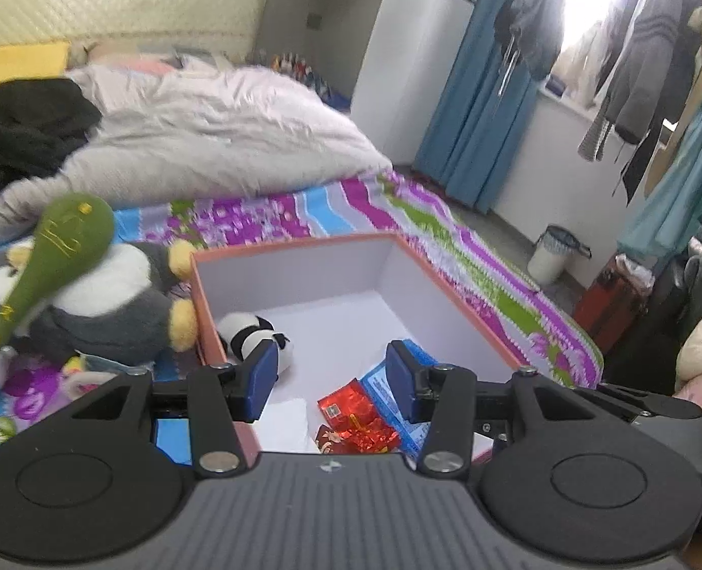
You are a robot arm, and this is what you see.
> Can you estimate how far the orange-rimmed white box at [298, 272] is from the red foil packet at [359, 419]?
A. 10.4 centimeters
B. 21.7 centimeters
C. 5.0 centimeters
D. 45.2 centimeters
B
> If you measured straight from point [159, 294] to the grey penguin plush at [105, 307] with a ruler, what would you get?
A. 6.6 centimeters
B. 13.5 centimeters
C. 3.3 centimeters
A
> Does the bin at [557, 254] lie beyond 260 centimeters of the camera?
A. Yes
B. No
B
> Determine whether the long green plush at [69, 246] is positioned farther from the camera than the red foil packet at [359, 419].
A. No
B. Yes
A
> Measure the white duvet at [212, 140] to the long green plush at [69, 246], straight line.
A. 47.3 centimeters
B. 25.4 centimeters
A
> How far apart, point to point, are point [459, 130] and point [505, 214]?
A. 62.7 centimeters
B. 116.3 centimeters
A
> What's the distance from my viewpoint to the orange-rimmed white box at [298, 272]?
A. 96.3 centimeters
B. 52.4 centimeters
B
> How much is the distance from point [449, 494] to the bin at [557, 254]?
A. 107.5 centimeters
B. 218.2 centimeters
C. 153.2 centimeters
B
